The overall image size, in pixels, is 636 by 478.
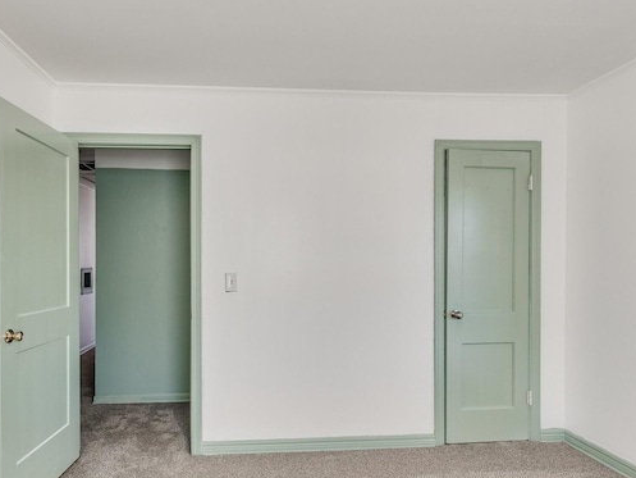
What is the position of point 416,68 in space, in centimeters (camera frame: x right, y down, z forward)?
(58, -100, 296)

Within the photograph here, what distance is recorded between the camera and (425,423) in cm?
331

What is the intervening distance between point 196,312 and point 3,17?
1858 mm

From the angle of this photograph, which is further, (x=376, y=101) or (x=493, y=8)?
(x=376, y=101)

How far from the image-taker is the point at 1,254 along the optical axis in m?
2.21

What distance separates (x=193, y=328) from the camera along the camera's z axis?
3.18 metres

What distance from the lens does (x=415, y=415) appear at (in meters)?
3.31

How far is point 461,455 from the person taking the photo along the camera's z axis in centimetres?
313

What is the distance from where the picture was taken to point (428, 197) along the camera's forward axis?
336 centimetres

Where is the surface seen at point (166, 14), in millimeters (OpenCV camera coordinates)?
(-694, -1026, 2310)

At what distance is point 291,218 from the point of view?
10.7 ft

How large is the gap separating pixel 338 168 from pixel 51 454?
240 cm

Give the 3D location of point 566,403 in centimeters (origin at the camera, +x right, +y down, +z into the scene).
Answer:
(174, 115, 343)

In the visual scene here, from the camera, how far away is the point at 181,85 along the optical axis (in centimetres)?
320

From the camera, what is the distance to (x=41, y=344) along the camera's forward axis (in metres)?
2.55

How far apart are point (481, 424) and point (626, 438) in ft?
2.78

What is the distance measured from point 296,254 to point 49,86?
185 centimetres

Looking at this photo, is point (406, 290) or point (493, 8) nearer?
point (493, 8)

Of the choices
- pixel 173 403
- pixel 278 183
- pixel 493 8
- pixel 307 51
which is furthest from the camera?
pixel 173 403

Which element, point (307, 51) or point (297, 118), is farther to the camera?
point (297, 118)

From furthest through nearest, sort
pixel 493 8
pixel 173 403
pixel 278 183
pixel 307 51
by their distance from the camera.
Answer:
pixel 173 403, pixel 278 183, pixel 307 51, pixel 493 8

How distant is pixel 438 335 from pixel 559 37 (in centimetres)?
188

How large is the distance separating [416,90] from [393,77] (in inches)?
11.7
